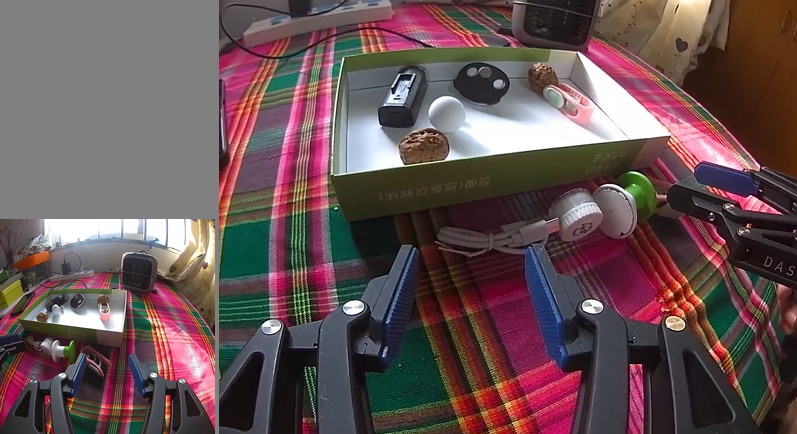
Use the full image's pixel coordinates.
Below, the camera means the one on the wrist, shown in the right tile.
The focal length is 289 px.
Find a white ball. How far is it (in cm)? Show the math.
Location: (447, 112)
Edge pixels: (433, 100), (461, 128)
Apparent span = √((461 - 433)² + (128 - 100)²) = 40 px
Actual span ≈ 2.7 cm
Distance = focal length × actual span / apparent span = 289 × 2.7 / 40 = 19.5 cm
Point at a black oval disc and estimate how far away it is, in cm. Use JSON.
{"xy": [482, 82], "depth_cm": 23.3}
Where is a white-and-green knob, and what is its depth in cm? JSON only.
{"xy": [626, 204], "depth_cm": 14.3}
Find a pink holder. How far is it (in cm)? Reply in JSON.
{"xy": [567, 98], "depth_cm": 23.8}
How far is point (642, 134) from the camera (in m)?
0.219
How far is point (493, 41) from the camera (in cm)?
35.9
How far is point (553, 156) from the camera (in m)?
0.157
